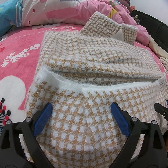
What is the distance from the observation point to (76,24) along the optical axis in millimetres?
379

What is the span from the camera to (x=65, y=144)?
3.13 inches

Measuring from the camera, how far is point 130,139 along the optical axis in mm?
45

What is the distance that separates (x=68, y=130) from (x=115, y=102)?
0.248ft

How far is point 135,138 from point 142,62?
0.213 m

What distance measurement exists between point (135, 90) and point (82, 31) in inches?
10.41

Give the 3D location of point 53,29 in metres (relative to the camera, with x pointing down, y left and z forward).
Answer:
(-0.271, 0.151, 0.304)

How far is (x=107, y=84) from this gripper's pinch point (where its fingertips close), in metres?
0.055

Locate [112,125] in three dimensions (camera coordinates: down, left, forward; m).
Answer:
(0.061, -0.042, 0.100)

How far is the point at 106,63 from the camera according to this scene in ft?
0.524

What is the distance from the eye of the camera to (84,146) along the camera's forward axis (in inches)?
3.18

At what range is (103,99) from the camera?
0.112 m

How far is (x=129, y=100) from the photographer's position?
4.53 inches

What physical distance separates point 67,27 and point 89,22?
0.156 metres

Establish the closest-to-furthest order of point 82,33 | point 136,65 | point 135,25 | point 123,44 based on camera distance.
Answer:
point 136,65
point 123,44
point 82,33
point 135,25

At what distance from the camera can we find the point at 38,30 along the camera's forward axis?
0.957 ft

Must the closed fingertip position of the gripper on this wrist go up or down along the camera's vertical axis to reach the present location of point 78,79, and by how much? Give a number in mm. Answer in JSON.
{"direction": "up", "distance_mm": 39}

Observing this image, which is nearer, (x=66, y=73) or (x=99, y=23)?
(x=66, y=73)

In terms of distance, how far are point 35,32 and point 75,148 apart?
1.519ft

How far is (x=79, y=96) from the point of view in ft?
0.367

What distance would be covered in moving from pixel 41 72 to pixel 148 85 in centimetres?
20.7

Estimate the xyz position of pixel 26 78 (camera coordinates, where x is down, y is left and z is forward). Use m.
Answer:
(-0.011, 0.117, 0.131)

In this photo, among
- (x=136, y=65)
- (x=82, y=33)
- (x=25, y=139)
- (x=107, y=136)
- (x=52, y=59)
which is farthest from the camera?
(x=82, y=33)

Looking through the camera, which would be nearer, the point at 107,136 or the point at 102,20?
the point at 107,136

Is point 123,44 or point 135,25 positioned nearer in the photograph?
point 123,44

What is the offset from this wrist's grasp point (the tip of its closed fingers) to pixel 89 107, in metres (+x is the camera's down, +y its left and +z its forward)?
(0.000, -0.012, -0.026)

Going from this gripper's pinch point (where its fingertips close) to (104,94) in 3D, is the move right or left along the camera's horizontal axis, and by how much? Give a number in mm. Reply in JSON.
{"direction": "right", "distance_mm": 34}
